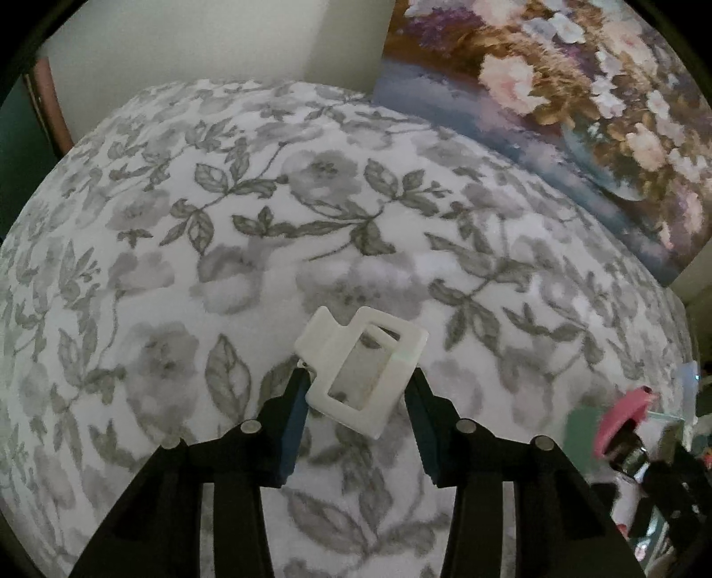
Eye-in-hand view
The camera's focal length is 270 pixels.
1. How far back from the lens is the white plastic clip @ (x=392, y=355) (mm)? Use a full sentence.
The white plastic clip @ (x=392, y=355) is at a depth of 111 millimeters.
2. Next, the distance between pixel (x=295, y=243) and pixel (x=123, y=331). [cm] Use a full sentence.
A string stretched from pixel (x=295, y=243) to pixel (x=123, y=331) would measure 13.3 centimeters.
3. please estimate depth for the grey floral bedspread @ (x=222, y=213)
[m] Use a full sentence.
The estimated depth of the grey floral bedspread @ (x=222, y=213) from the camera is 0.176 meters.
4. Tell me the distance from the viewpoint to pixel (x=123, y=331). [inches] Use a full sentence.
Measured from the camera, pixel (x=123, y=331) is 5.1 inches away.
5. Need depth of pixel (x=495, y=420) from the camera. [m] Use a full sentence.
Pixel (x=495, y=420) sits 0.141 meters from the camera.
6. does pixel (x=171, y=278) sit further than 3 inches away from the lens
yes
